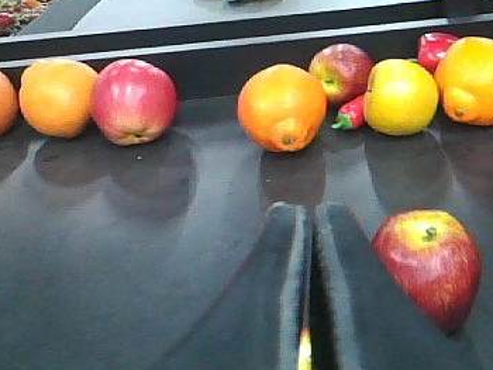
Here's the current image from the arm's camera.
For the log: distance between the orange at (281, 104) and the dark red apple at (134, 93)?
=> 17.3 cm
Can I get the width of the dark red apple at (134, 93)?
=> 9.4 cm
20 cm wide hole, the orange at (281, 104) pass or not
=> yes
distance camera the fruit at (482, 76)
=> 71.2 cm
